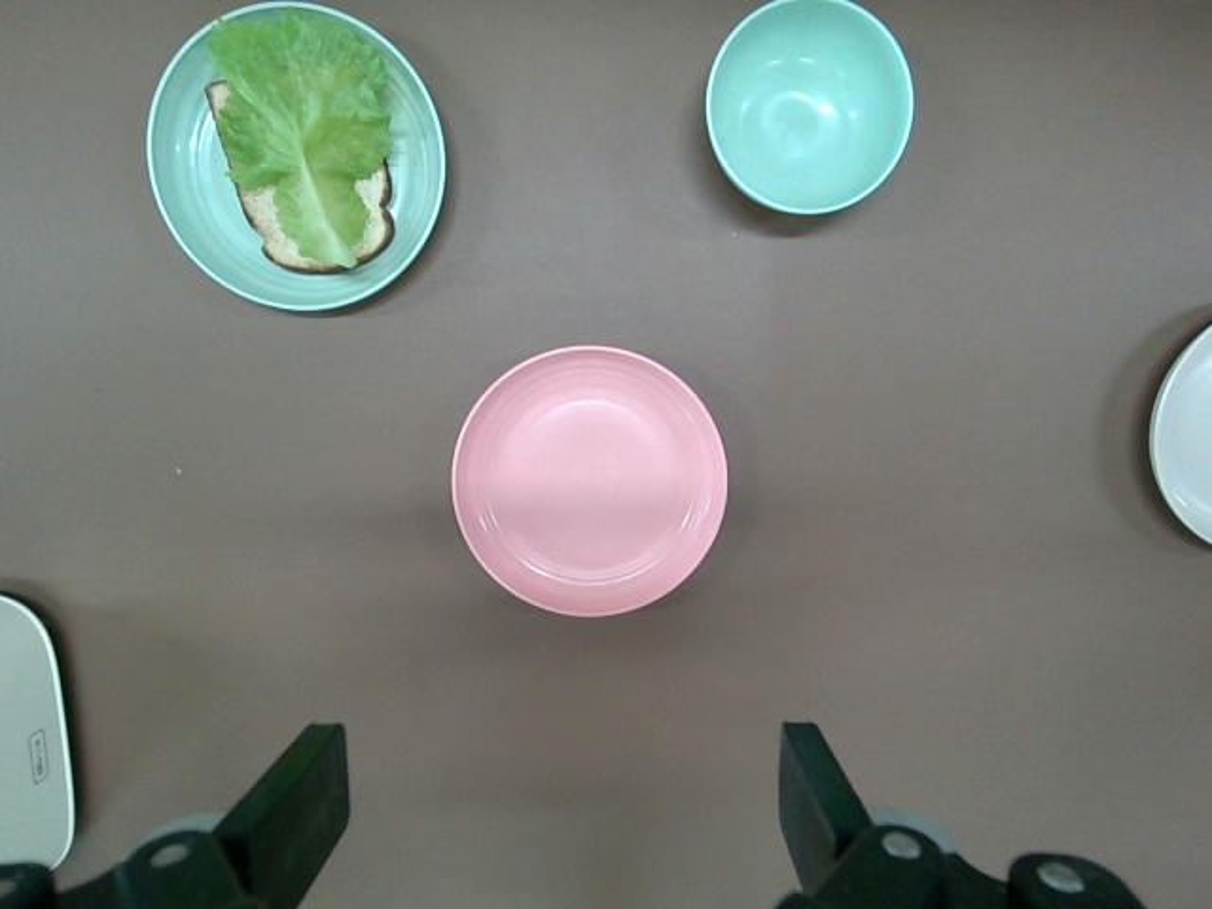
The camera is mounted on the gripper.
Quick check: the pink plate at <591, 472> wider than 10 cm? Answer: Yes.
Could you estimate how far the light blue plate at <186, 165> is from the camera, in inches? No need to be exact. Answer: ~20 in.
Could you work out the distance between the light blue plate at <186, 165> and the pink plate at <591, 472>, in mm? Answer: ~358 mm.
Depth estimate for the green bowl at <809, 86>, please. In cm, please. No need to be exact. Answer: ~50 cm.
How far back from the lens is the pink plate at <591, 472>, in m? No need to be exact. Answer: ~0.55 m.
